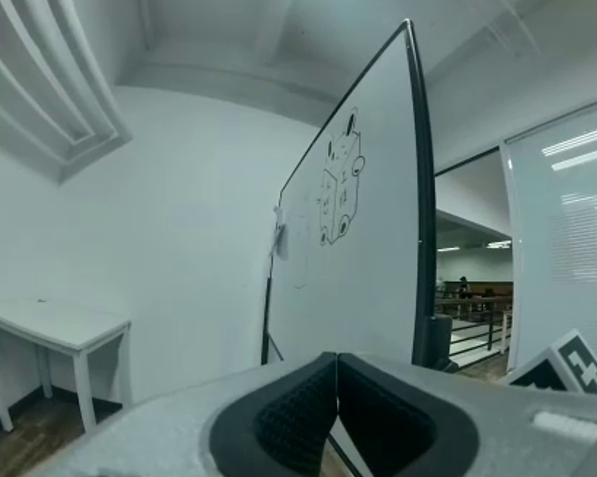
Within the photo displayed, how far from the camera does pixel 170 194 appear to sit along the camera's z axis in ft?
5.073

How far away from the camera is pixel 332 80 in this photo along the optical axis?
86.89 inches

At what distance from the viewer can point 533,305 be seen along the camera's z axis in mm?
966

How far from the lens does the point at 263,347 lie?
139.8 cm

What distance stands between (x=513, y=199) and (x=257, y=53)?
2.824 meters

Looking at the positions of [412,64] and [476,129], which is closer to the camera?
[412,64]

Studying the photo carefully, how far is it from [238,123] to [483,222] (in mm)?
3414

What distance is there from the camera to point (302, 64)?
6.994ft

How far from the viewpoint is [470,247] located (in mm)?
2769

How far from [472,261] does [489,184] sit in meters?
1.211

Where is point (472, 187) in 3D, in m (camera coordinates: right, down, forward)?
(2.476, -0.780, 2.554)

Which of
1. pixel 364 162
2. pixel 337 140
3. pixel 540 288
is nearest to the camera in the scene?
pixel 364 162

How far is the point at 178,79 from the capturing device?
174.9 centimetres

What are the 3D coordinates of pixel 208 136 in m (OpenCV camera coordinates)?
(-0.744, -0.819, 1.684)

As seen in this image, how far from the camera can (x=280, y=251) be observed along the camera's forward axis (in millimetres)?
1212

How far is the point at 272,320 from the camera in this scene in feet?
4.089

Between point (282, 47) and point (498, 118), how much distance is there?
232.4cm

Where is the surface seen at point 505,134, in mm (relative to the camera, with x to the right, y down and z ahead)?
(1693, -915, 1268)

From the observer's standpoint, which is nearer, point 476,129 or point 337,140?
point 337,140

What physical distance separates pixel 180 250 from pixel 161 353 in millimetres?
747

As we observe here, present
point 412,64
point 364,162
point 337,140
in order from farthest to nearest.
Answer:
1. point 337,140
2. point 364,162
3. point 412,64

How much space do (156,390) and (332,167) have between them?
6.106ft

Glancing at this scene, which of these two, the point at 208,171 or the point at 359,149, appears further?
the point at 208,171
